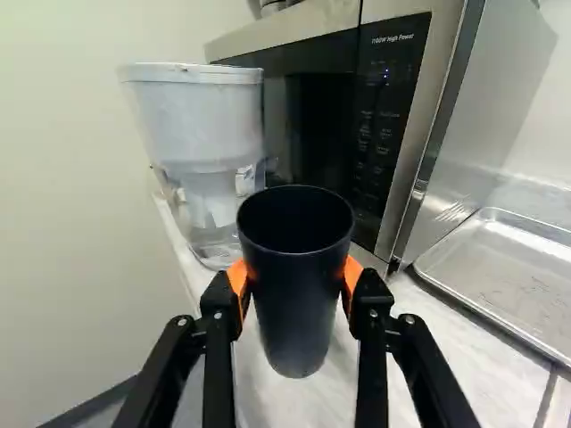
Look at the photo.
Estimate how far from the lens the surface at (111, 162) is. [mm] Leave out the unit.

538

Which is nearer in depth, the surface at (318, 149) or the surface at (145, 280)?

surface at (318, 149)

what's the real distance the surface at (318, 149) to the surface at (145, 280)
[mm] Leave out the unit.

767

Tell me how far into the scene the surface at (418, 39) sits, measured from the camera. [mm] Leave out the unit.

155

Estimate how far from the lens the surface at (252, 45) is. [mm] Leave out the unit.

316

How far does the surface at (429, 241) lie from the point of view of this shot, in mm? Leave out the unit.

310

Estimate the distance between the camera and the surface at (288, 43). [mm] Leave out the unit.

258

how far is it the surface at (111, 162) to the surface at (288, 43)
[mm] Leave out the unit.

547

